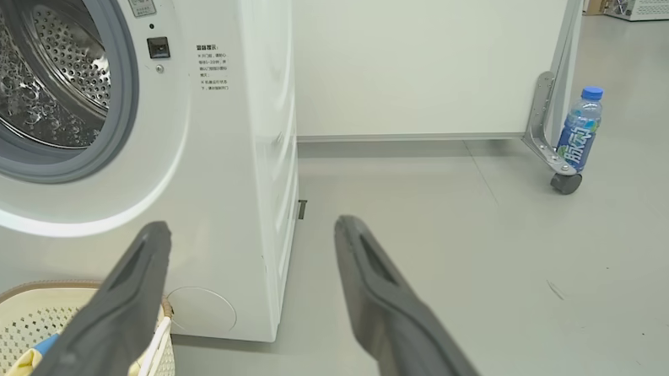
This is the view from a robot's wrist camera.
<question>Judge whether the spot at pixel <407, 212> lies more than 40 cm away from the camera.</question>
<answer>yes</answer>
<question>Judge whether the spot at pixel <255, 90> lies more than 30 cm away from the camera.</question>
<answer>yes</answer>
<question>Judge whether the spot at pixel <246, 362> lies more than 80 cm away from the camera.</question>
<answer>no</answer>
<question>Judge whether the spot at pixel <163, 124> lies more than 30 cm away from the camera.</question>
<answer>yes</answer>
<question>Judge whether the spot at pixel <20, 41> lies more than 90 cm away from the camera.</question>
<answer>no</answer>
